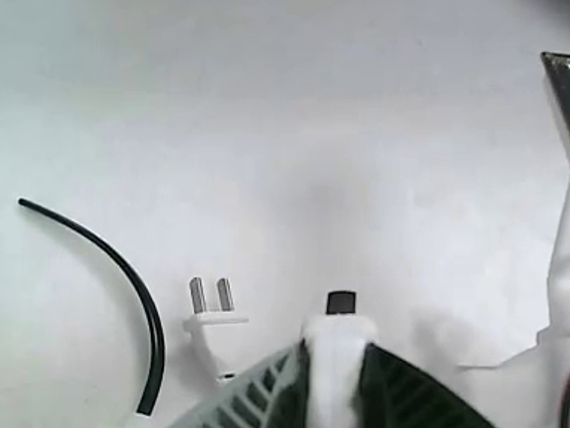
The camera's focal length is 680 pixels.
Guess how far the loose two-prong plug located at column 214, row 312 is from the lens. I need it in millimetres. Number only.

234

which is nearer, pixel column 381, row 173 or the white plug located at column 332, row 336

white plug located at column 332, row 336

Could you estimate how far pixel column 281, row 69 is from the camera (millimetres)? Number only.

280

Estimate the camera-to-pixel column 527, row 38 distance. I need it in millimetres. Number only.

279

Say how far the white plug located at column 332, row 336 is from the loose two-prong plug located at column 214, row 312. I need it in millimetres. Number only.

109

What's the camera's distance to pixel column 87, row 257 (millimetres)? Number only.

255

